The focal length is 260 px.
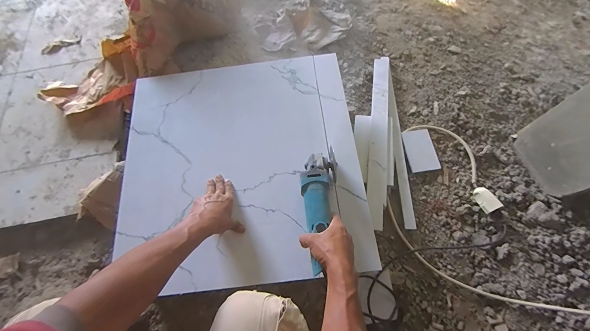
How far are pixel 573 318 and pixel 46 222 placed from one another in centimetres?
137.5

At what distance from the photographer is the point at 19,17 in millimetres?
1093

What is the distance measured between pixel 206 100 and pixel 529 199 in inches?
36.96

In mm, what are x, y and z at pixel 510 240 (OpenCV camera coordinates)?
(557, 194, 669)

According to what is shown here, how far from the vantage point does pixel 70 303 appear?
27.9cm

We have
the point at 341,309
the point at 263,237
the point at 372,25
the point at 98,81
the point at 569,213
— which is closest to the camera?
the point at 341,309

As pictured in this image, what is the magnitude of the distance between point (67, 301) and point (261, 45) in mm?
895

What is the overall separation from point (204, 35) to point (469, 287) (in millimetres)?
1126

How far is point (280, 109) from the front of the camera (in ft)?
2.300

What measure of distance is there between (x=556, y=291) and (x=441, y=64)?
0.714m

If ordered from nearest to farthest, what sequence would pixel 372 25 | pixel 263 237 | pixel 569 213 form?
1. pixel 263 237
2. pixel 569 213
3. pixel 372 25

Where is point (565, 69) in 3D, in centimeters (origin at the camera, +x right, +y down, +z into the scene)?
(90.5, -32.0, 86.6)

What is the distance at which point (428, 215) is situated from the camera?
71.1 centimetres

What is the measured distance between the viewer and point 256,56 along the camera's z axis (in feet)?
3.062

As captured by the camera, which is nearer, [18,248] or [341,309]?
[341,309]

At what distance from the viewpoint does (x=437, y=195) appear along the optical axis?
2.381 feet

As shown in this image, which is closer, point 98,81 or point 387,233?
point 387,233

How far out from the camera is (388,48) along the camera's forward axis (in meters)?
0.930

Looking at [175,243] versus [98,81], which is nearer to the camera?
[175,243]

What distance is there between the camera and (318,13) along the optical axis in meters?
0.968

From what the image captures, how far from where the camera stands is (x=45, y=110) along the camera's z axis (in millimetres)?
872

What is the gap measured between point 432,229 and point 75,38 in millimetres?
1398

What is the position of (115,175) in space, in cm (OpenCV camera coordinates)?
(-52.2, 3.0, 75.3)
